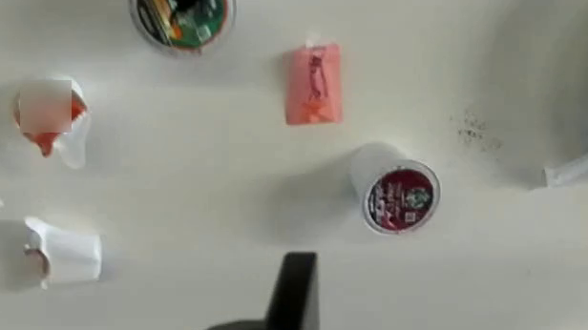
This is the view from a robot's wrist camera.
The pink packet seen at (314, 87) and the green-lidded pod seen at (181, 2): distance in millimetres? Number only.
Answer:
96
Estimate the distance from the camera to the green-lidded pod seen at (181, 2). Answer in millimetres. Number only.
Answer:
334
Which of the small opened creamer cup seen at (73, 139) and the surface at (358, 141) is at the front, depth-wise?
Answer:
small opened creamer cup seen at (73, 139)
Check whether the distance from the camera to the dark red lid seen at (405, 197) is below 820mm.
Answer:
Yep.
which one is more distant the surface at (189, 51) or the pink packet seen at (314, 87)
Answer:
pink packet seen at (314, 87)
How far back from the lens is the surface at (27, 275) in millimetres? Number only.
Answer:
417
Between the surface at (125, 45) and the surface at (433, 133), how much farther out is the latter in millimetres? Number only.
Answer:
62
